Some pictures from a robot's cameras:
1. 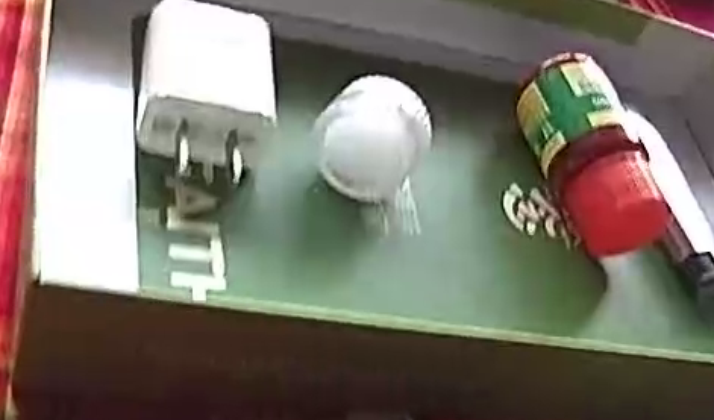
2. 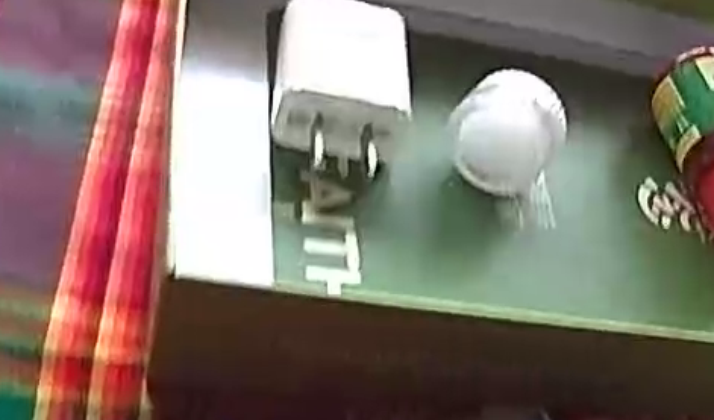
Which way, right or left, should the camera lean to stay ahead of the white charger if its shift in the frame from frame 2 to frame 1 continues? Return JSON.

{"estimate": "left"}

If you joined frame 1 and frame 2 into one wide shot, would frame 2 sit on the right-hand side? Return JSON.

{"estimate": "no"}

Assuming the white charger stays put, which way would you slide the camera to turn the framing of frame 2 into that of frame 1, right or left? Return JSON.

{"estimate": "right"}

